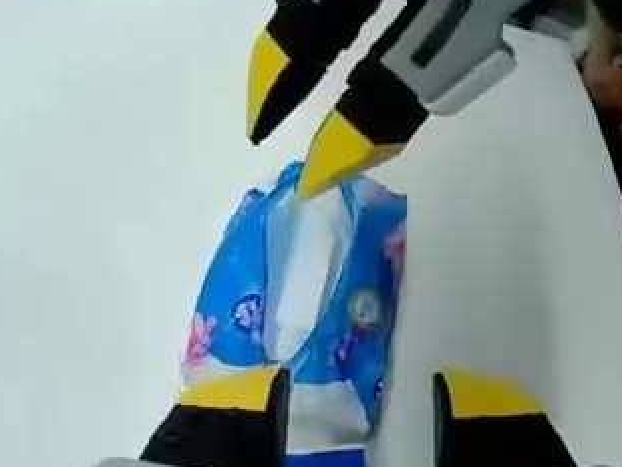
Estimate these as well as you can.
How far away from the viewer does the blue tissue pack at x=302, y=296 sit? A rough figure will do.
19 cm from the camera.
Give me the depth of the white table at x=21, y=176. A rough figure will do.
29 cm or so.
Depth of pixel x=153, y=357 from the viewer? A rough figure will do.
Depth: 23 cm.
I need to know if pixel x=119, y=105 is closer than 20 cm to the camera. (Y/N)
N
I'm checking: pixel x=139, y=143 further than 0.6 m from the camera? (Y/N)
N
